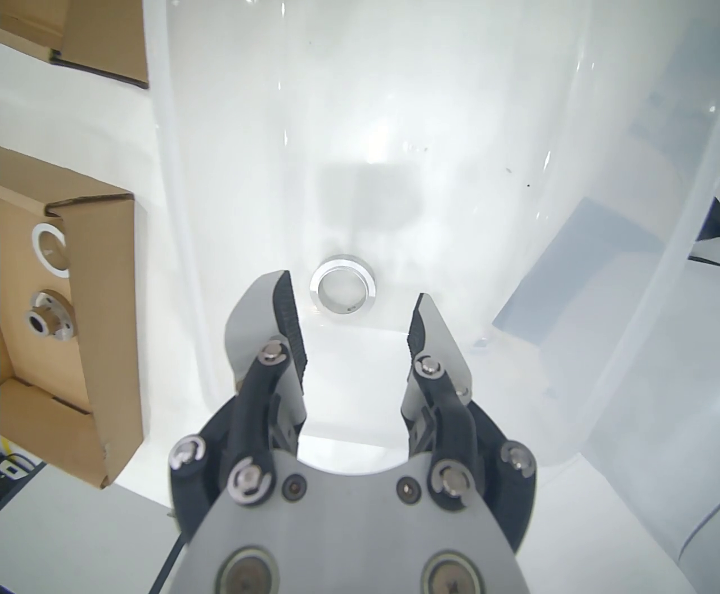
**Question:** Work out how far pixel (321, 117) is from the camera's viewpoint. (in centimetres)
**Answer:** 16.6 cm.

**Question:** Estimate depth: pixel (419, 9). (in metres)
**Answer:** 0.137 m.

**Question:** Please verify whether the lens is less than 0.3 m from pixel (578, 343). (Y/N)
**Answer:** Y.

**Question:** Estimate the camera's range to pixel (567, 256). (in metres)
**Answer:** 0.180 m.

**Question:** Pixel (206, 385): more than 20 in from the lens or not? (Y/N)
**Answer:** N.

